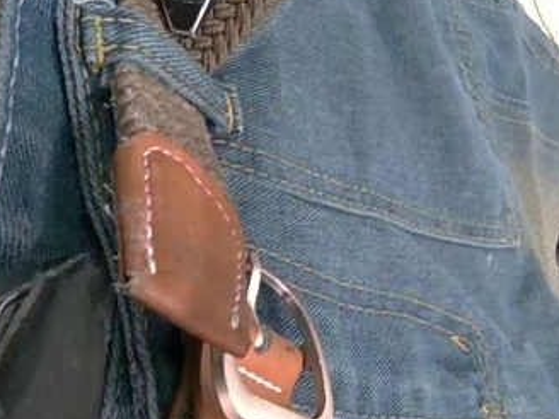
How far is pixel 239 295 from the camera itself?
106 mm

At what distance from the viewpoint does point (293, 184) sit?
0.602 feet

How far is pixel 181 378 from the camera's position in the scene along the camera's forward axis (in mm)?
113

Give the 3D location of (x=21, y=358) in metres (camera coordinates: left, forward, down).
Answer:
(0.026, 0.066, 0.015)

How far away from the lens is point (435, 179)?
0.26m

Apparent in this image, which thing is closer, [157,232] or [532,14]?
[157,232]

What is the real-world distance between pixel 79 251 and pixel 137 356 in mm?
20

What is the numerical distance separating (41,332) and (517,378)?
0.23 meters

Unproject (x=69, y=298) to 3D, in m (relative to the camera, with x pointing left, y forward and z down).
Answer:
(0.026, 0.081, 0.011)

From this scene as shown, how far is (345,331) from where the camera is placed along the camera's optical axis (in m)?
0.18

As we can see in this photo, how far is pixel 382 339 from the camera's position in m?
0.19

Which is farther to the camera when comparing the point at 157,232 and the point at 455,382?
the point at 455,382

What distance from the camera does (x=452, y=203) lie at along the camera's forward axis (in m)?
0.27

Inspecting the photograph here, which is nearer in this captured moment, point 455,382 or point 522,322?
point 455,382

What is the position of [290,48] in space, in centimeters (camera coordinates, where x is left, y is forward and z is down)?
(-0.3, 20.4, -4.8)

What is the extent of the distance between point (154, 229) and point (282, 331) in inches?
2.62

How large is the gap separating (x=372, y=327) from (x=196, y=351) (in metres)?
0.09

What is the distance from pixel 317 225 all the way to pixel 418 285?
5.4 cm

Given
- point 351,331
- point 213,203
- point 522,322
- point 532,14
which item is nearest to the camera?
point 213,203

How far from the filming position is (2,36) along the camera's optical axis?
11.4cm

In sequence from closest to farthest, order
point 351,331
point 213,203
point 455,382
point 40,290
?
point 40,290 → point 213,203 → point 351,331 → point 455,382

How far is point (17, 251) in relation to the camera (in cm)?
10.4

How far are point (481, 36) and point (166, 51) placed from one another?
0.27 meters
